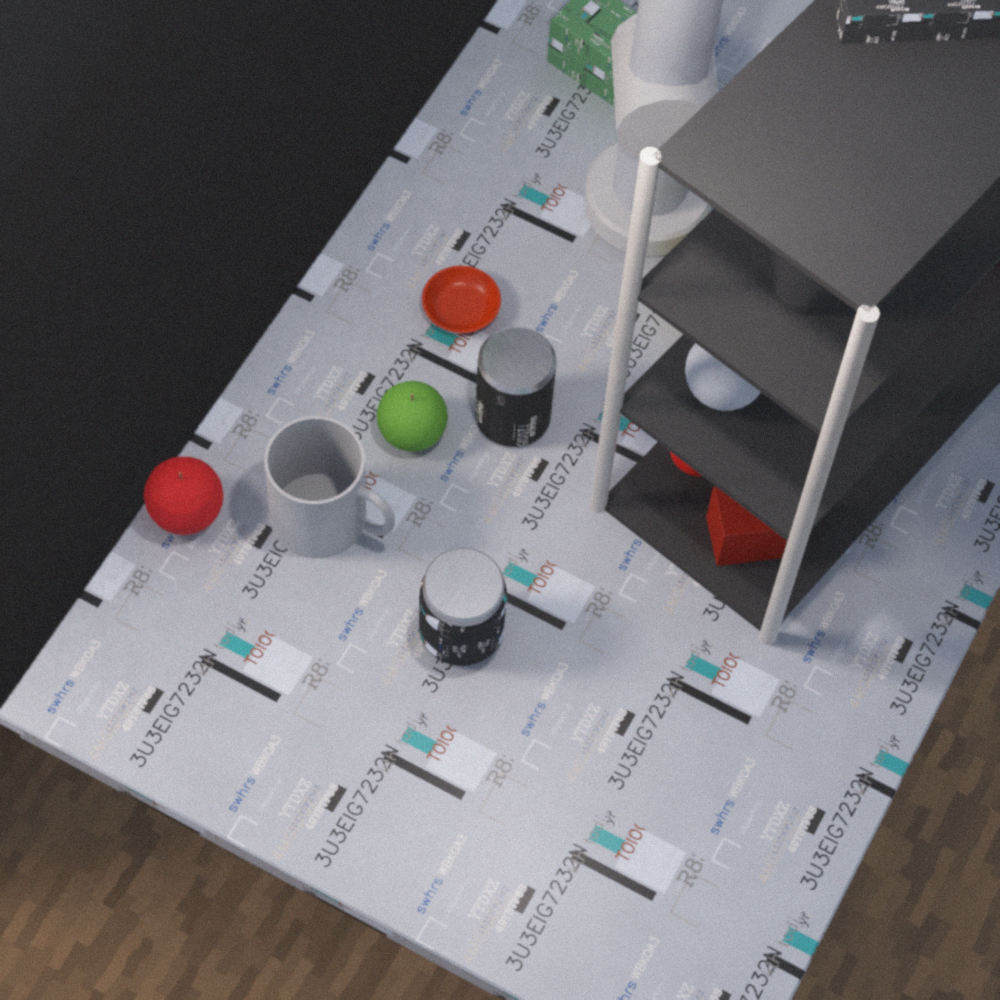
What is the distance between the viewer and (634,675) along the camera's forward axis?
2.31m

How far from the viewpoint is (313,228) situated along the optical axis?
134.06 inches

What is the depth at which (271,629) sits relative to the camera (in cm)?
232.1

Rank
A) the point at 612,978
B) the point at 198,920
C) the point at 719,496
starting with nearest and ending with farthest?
1. the point at 612,978
2. the point at 719,496
3. the point at 198,920

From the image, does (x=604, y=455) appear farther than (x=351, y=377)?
No

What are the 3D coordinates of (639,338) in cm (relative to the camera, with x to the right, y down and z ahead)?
(13.8, -16.0, 248.3)

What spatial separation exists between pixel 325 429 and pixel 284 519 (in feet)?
0.30

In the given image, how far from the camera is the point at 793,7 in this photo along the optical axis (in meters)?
2.68

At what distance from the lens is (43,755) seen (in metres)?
3.12

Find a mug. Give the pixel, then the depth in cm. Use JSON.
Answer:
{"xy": [319, 474], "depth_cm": 239.4}

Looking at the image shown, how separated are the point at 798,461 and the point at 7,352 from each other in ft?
3.03

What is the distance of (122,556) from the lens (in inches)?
92.56

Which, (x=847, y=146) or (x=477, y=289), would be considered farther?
(x=477, y=289)

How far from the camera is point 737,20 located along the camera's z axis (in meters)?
2.67

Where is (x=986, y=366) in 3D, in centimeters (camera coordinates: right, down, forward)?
(48.1, -13.2, 247.3)

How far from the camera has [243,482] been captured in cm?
239.2

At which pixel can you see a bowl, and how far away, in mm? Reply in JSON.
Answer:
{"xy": [461, 299], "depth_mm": 2492}

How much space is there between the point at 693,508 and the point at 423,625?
297mm

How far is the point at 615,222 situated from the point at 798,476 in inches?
16.88
